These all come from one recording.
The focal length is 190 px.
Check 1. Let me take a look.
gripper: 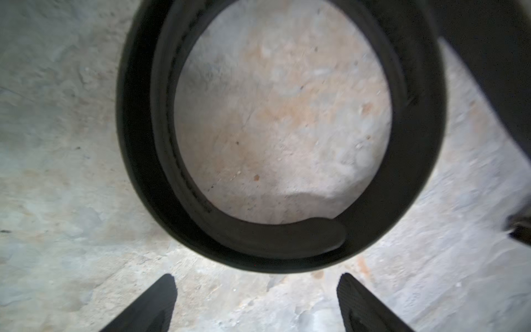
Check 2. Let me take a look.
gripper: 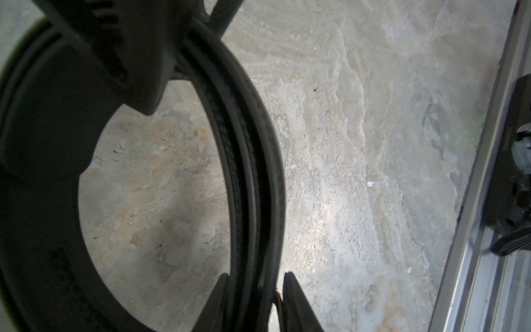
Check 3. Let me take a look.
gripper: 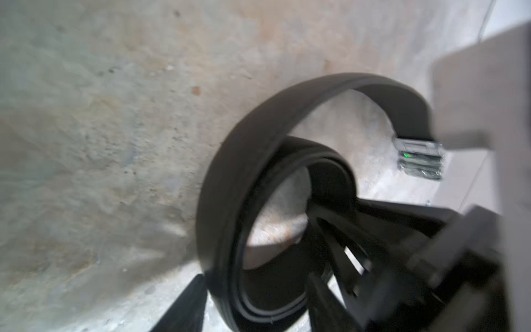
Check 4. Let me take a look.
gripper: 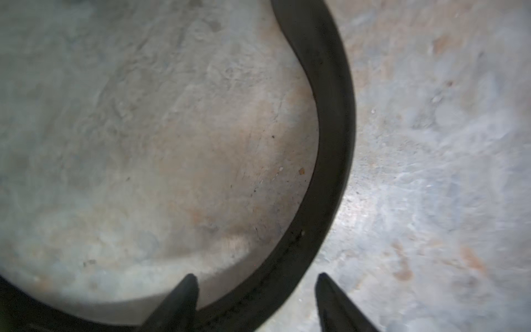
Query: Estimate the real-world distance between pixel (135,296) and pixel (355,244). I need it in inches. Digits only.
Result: 5.7
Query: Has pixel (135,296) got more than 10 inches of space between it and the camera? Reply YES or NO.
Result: NO
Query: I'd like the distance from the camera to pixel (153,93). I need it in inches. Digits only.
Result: 3.8
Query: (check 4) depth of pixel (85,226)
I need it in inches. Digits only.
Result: 4.4
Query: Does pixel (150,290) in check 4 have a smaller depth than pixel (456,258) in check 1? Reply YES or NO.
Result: YES
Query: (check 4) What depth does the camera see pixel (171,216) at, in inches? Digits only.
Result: 4.4
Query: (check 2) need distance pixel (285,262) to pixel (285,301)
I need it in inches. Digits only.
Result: 3.4
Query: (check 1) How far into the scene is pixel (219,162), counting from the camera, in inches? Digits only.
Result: 4.4
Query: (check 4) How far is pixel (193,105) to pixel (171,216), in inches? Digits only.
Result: 2.4
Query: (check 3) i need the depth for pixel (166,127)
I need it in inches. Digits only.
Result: 3.0
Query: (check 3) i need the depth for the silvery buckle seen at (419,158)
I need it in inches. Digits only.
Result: 7.8
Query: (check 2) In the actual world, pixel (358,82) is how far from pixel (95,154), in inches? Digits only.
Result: 9.7
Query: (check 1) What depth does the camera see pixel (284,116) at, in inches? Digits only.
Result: 4.5
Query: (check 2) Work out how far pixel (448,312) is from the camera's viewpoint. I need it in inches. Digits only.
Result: 6.7
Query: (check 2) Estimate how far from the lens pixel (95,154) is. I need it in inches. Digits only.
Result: 5.7
